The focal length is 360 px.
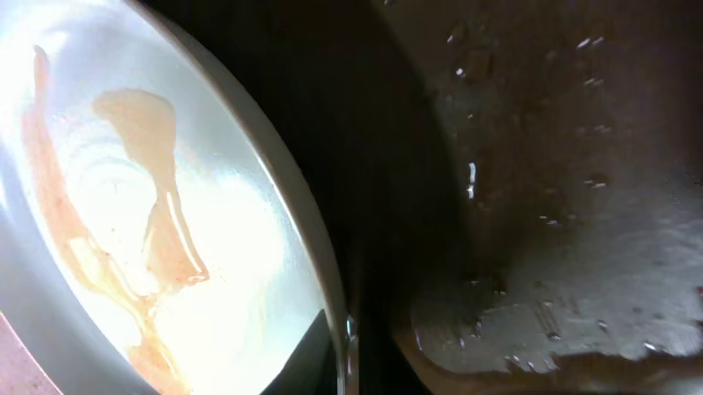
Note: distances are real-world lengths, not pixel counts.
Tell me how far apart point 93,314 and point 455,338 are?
0.17 meters

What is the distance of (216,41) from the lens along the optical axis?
9.3 centimetres

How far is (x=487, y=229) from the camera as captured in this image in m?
0.08

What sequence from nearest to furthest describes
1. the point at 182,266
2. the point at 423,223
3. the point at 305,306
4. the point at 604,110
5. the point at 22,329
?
the point at 604,110 → the point at 423,223 → the point at 305,306 → the point at 182,266 → the point at 22,329

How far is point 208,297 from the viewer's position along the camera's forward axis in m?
0.13

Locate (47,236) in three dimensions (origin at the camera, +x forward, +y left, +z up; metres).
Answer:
(0.163, 0.139, -0.019)

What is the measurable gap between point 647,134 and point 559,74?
1.8 cm

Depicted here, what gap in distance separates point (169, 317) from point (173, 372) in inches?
1.12

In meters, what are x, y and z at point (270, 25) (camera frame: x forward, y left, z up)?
(0.084, 0.018, 0.041)

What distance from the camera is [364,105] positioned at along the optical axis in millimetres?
81

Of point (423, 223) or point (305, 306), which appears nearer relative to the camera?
point (423, 223)

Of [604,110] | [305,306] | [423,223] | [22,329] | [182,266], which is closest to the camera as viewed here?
[604,110]

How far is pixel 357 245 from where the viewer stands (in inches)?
3.69

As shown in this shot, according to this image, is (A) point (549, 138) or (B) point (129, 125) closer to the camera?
(A) point (549, 138)

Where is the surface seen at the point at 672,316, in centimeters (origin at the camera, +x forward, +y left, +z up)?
(6.7, -6.2, -2.3)

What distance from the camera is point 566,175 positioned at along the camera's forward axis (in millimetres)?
68

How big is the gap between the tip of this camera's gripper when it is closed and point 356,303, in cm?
0.7

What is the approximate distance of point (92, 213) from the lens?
0.479 feet

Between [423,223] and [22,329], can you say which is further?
[22,329]

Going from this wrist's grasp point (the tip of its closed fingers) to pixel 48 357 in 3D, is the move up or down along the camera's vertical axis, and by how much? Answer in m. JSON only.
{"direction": "down", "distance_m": 0.039}

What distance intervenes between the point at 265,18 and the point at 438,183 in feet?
0.18

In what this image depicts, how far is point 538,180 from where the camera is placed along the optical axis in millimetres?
70

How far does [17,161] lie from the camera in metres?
0.15

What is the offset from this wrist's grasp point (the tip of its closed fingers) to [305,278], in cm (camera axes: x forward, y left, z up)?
(0.9, 1.2, 1.1)

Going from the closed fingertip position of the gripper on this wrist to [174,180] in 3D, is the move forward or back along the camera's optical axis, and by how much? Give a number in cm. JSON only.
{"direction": "forward", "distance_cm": 2.3}

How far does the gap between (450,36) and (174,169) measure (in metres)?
0.09

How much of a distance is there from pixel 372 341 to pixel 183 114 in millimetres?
85
